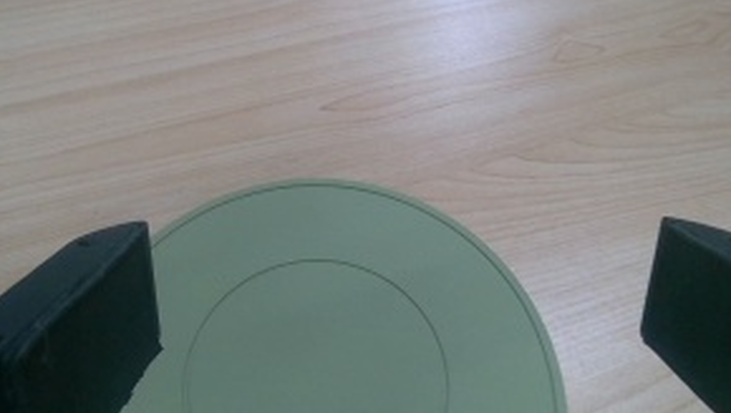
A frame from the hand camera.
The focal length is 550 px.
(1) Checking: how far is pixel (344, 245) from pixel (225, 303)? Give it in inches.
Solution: 1.9 inches.
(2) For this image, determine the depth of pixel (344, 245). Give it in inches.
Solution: 8.1 inches.
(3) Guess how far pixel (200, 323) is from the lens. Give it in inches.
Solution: 7.2 inches.
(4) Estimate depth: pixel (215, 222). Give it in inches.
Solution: 8.1 inches.
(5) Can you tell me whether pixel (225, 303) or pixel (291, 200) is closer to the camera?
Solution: Pixel (225, 303).
